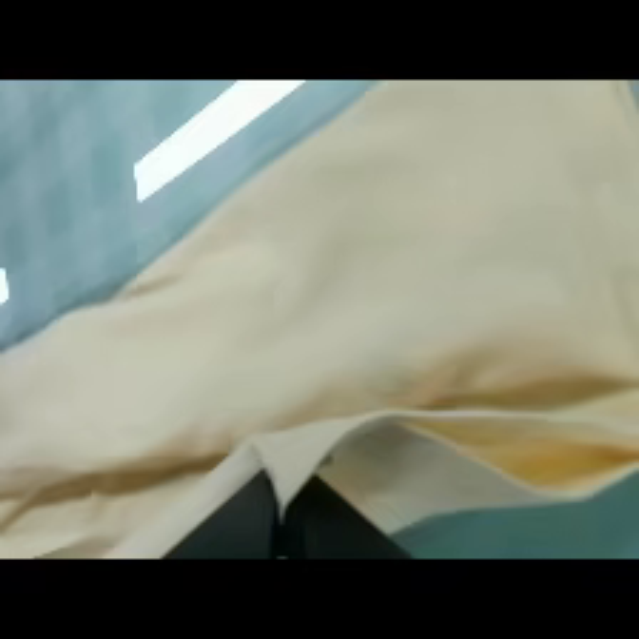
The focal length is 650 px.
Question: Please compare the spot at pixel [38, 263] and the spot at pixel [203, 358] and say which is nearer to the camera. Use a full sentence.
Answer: Depth-wise, of the spot at pixel [38, 263] and the spot at pixel [203, 358], the nearer is the spot at pixel [203, 358].

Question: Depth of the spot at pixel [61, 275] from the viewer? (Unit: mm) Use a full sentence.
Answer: The scene depth at the spot at pixel [61, 275] is 504 millimetres.

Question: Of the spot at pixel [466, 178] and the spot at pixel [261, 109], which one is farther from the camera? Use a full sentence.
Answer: For the spot at pixel [261, 109] versus the spot at pixel [466, 178], the deeper object is the spot at pixel [261, 109].

